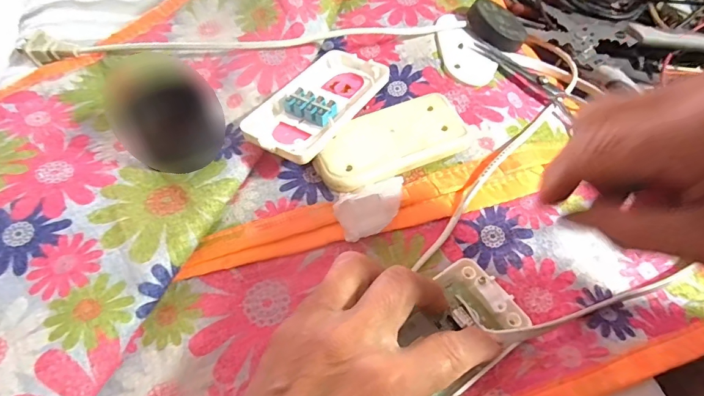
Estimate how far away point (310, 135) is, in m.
0.316
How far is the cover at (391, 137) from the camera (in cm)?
31.5
